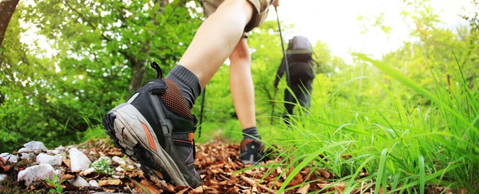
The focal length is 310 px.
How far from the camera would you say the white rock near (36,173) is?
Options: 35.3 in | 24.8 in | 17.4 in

24.8 in

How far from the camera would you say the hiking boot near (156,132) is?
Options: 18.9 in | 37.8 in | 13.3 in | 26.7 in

26.7 in

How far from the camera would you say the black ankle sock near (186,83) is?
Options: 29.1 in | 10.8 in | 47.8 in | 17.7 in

29.1 in

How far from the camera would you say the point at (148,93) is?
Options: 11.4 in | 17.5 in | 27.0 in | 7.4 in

27.0 in

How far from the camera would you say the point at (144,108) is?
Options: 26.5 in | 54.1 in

26.5 in

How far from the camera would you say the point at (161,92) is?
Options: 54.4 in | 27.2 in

27.2 in

